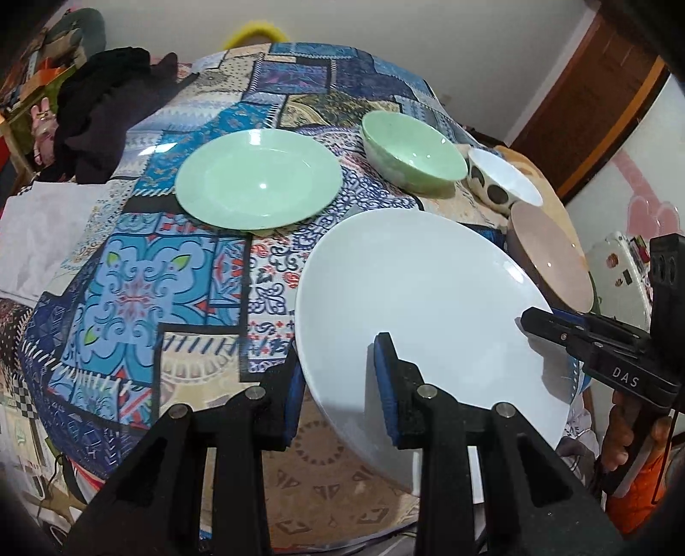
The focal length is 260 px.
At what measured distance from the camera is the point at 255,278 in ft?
0.656

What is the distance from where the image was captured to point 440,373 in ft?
0.438

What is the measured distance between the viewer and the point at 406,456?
9.3cm

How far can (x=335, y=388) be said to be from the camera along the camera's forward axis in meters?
0.102

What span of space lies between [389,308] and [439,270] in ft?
0.171

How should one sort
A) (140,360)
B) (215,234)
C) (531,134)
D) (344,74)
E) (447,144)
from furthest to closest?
1. (531,134)
2. (344,74)
3. (447,144)
4. (215,234)
5. (140,360)

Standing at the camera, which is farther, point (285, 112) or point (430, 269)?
point (285, 112)

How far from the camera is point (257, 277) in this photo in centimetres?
20.0

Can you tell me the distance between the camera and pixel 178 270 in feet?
0.604

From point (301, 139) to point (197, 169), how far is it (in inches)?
5.34

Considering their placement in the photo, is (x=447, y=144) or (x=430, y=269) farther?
(x=447, y=144)

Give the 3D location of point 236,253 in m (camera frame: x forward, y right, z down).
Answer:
(0.206, -0.089, -0.019)

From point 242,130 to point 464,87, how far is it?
181.6 cm

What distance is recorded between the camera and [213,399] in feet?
0.470

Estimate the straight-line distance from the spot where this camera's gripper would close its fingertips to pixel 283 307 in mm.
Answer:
77

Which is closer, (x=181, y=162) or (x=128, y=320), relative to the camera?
(x=128, y=320)

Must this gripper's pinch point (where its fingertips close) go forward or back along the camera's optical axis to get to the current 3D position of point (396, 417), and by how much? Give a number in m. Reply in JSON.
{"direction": "back", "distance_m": 0.060}

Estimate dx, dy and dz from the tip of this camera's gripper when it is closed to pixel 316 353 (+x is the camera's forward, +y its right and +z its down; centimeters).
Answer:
(-2.4, -1.1, -0.3)

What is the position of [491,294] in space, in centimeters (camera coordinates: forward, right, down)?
(17.4, 11.1, 1.3)

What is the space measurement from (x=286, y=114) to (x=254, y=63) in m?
0.355

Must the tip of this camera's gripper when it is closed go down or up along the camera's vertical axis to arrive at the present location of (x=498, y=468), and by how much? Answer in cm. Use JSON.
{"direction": "down", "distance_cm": 1.8}

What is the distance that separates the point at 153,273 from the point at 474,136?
238.3 cm

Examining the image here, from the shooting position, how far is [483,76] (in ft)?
4.119

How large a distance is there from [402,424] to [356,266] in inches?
3.64

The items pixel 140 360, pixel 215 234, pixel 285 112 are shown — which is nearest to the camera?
pixel 140 360

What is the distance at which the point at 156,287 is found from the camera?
0.171 meters

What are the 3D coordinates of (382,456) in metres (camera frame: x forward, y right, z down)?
(0.090, 0.017, 0.075)
